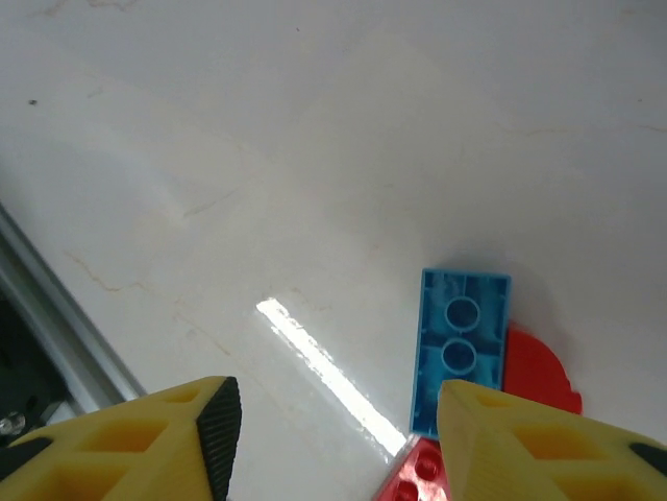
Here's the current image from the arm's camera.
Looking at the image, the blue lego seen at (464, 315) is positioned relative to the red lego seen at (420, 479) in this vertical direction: up.
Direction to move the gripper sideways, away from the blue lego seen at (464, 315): left.
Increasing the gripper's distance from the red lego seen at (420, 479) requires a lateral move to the left.
